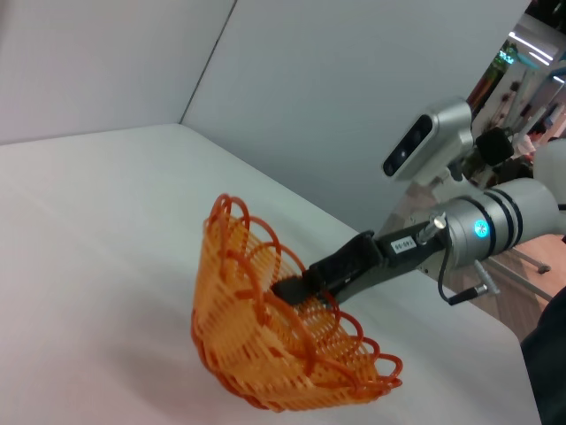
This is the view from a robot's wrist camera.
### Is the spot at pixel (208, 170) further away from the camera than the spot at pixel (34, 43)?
yep

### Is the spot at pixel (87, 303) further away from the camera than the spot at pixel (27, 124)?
nope

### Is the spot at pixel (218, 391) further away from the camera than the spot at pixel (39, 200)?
nope

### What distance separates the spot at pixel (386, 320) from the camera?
approximately 566 millimeters

